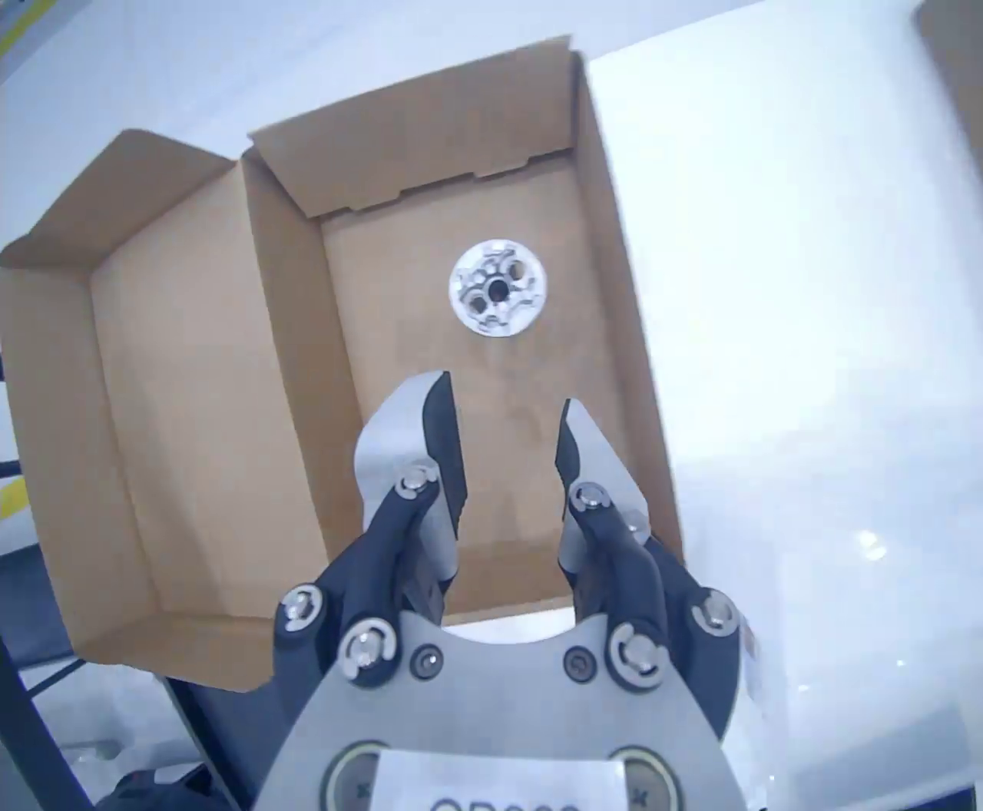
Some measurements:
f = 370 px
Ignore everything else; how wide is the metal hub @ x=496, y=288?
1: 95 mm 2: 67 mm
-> 2
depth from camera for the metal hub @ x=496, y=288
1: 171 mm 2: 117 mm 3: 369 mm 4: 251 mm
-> 4
